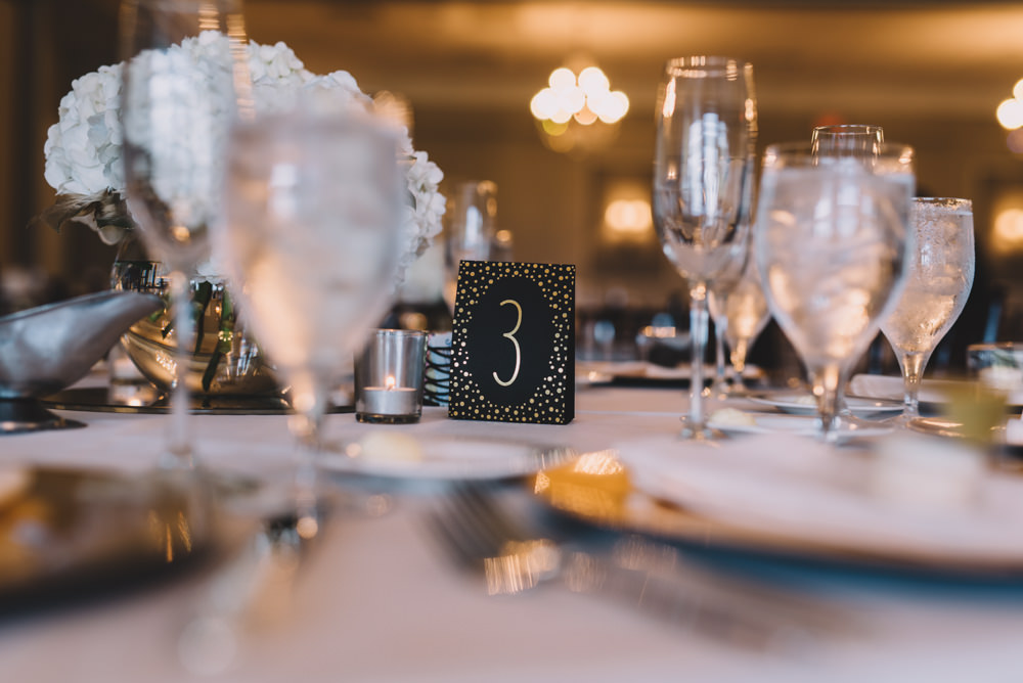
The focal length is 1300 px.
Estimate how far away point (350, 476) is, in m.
0.702
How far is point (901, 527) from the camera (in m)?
0.557
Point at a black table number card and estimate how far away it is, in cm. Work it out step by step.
Position in the image: (514, 343)
Opposite edges: (512, 420), (514, 263)
Size in pixels = sqrt((514 - 512)^2 + (420 - 263)^2) = 157 px
Actual size ≈ 11.6 cm
Distance = focal length * actual size / size in pixels = 1300 * 11.6 / 157 = 96.1 cm
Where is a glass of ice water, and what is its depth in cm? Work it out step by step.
Position in the image: (833, 254)
Opposite edges: (825, 438), (837, 153)
Size in pixels = sqrt((837 - 825)^2 + (438 - 153)^2) = 285 px
Actual size ≈ 15.5 cm
Distance = focal length * actual size / size in pixels = 1300 * 15.5 / 285 = 70.7 cm
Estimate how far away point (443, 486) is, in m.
0.675
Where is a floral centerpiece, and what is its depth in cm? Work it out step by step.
Position in the image: (103, 170)
Opposite edges: (48, 164), (441, 173)
Size in pixels = sqrt((441 - 48)^2 + (173 - 164)^2) = 393 px
Actual size ≈ 28.2 cm
Distance = focal length * actual size / size in pixels = 1300 * 28.2 / 393 = 93.3 cm
